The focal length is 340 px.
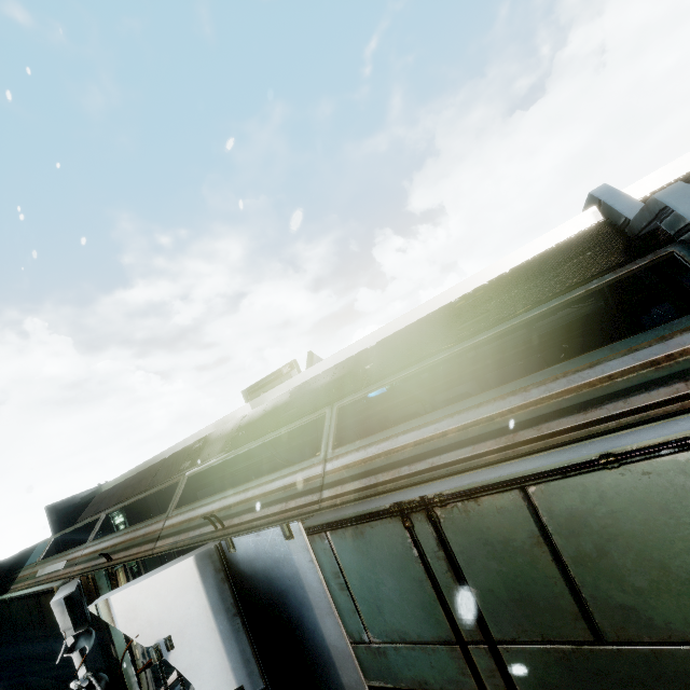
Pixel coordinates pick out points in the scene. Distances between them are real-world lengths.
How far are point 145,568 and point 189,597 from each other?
1339 cm

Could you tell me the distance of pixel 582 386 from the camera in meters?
2.45

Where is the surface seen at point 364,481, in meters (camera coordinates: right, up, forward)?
(0.19, -1.30, 3.29)

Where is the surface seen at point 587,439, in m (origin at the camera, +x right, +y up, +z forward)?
(1.54, -0.60, 2.19)

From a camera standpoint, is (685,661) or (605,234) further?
(605,234)

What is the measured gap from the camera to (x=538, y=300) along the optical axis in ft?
12.9

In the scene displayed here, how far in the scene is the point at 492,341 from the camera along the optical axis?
920 centimetres

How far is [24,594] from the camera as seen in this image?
788 cm

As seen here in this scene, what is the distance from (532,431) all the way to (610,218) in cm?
316

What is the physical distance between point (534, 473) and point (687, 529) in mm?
730

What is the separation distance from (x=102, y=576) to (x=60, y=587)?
0.94 m

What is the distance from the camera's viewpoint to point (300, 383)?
23.5ft

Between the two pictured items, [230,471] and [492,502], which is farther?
[230,471]

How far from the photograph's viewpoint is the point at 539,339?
8.36 metres

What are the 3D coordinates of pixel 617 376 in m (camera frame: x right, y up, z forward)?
(1.84, -0.22, 2.34)

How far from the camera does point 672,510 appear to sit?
1.85 meters

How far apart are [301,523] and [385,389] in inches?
304

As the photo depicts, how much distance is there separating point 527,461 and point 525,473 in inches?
5.5

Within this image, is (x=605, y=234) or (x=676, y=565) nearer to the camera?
(x=676, y=565)

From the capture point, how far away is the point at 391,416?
12.0 metres

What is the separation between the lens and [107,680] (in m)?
5.72

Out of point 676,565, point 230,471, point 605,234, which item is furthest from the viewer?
point 230,471

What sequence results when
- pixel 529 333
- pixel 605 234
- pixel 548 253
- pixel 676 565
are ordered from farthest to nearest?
pixel 529 333, pixel 548 253, pixel 605 234, pixel 676 565
